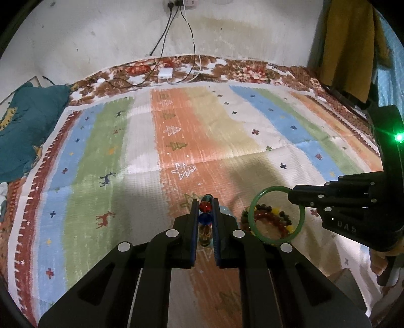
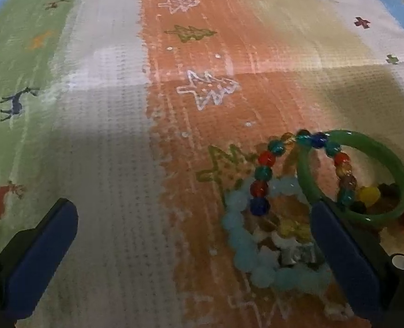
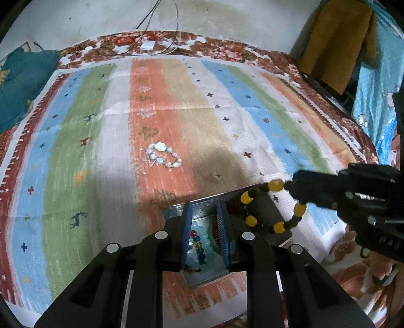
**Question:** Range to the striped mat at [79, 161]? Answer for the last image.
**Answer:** ~23.2 centimetres.

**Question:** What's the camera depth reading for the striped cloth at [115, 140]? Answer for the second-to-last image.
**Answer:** ~16.8 centimetres.

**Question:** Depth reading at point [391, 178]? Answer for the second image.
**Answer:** ~16.1 centimetres.

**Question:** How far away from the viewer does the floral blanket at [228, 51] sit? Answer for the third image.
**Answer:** ~79.4 centimetres.

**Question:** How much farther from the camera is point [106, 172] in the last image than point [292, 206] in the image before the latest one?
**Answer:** 8.4 centimetres.

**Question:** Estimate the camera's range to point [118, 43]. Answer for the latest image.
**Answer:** ~60.9 centimetres.

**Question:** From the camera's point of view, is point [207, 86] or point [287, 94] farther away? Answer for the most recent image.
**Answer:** Point [287, 94].

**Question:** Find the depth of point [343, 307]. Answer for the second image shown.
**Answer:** ~12.1 centimetres.

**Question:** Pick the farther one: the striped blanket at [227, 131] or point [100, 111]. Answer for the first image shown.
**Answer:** Point [100, 111].

